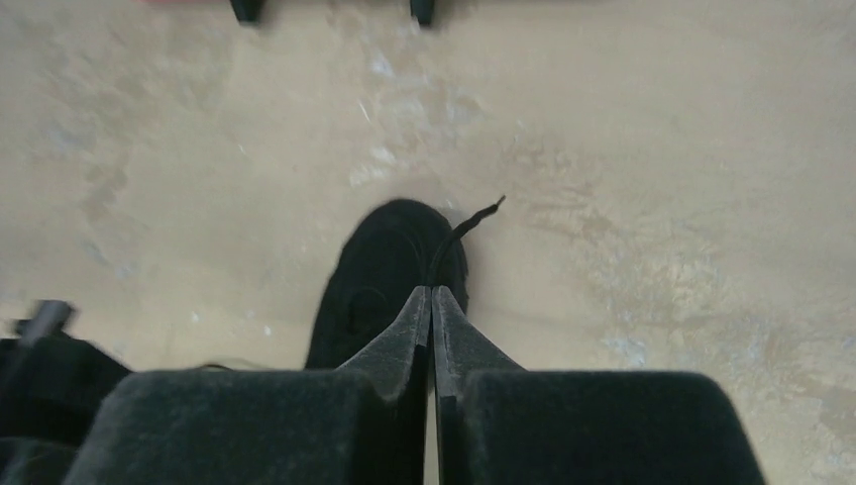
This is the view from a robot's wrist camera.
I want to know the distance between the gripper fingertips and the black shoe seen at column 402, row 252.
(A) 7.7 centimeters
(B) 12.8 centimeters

(B)

